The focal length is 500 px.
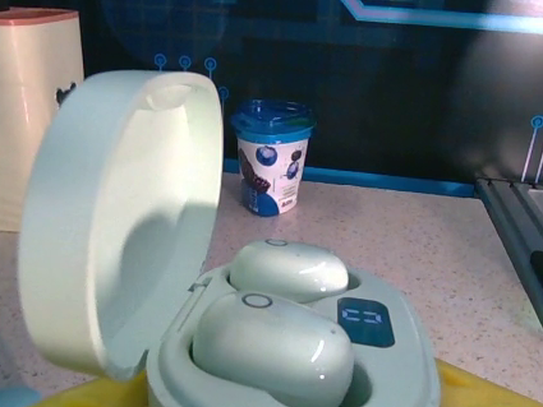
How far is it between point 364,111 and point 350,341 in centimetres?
64.3

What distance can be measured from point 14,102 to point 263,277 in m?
0.43

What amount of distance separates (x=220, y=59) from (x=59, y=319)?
674 millimetres

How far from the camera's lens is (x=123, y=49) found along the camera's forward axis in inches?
27.86

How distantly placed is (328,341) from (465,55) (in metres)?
0.65

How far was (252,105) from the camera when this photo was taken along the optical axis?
21.79 inches

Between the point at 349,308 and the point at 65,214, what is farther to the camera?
the point at 349,308

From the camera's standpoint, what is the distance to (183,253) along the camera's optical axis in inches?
3.80

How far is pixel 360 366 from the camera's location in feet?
0.21

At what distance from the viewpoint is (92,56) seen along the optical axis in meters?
0.72

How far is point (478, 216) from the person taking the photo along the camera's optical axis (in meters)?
0.57

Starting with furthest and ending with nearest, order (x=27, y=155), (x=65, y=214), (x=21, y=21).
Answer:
(x=27, y=155), (x=21, y=21), (x=65, y=214)

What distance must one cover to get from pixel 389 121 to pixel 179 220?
0.62 metres

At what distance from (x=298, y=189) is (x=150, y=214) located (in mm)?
491

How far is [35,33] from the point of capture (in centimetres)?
43.5

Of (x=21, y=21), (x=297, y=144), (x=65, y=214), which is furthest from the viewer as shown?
(x=297, y=144)

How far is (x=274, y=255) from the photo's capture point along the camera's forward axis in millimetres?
89

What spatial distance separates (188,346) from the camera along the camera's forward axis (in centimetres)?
6.6

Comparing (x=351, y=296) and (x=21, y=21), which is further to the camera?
(x=21, y=21)

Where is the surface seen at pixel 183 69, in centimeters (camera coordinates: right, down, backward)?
(-12.4, -18.9, -70.4)

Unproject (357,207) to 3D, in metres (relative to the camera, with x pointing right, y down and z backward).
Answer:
(0.101, 0.005, -0.587)

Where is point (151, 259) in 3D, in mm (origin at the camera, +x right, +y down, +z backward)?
(-21, 10, -87)

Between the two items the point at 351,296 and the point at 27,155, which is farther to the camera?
the point at 27,155
